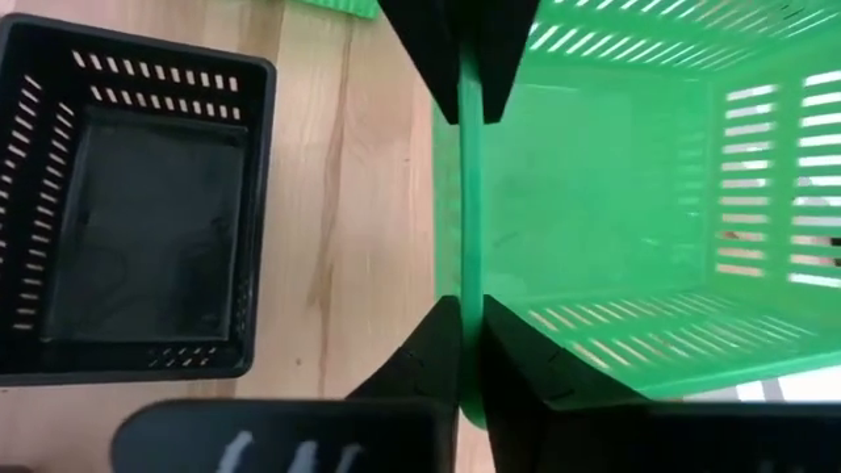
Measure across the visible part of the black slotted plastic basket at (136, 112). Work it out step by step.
Physical size ~ 15.4 cm
Edges: (137, 37), (137, 380)
Size in the image = 380 - 37 = 343 px
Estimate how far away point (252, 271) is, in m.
0.192
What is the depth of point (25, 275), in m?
0.191
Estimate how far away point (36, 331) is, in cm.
19.7
